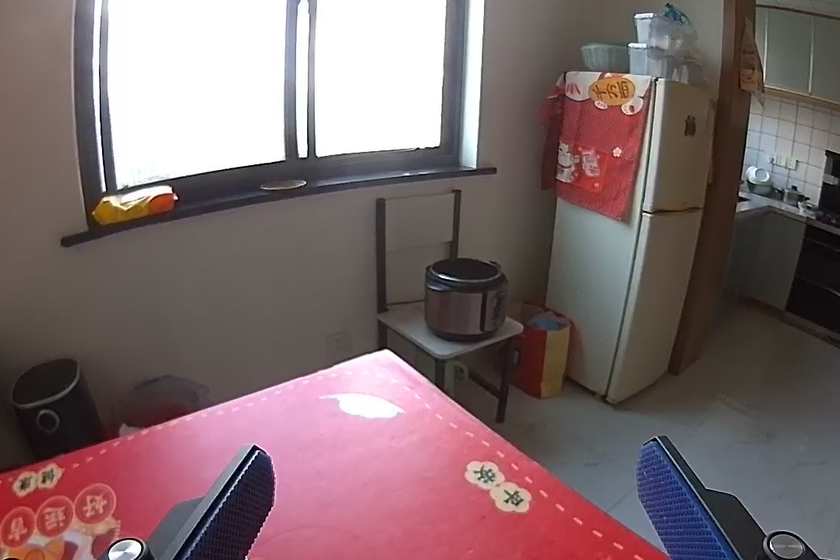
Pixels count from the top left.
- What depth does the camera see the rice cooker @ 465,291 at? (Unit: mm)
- That's 1494 mm.
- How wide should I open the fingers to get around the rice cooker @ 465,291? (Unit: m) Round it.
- Probably around 0.26 m.
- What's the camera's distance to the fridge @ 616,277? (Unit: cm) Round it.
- About 180 cm from the camera.
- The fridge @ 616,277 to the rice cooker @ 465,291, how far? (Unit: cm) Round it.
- Best guess: 68 cm.
